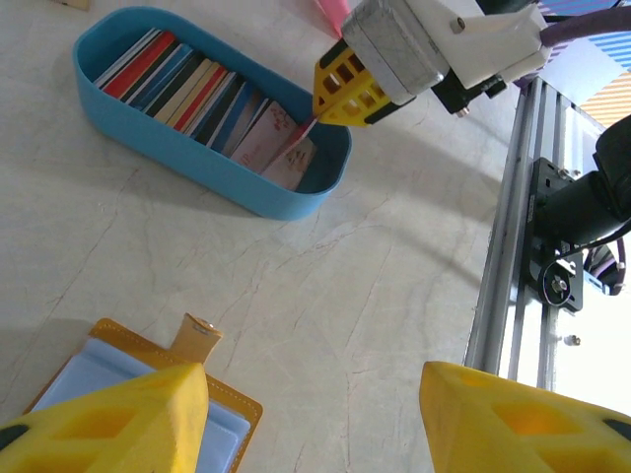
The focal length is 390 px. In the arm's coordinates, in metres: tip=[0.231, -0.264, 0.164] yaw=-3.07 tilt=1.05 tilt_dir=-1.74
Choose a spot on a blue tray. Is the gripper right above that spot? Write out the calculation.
Blue tray: pixel (104, 43)
Where the gripper would land: (211, 432)
Gap right in the image ~ -0.106 m
Gap up in the image ~ 0.228 m
Image right, in the arm's axes = (cos(yaw), sin(yaw)) = (cos(-3.07), sin(-3.07)) = (-0.997, -0.072)
Image up, in the arm's axes = (-sin(yaw), cos(yaw)) = (0.072, -0.997)
Move = gap right * image right + gap up * image up = -0.106 * (-0.997, -0.072) + 0.228 * (0.072, -0.997) = (0.122, -0.220) m
Target = tip + move = (0.231, -0.264) + (0.122, -0.220) = (0.353, -0.484) m
Distance to move = sqrt(0.122**2 + (-0.220)**2) = 0.252 m
Lined up (within 0.02 m)? 0.252 >= 0.02, so no
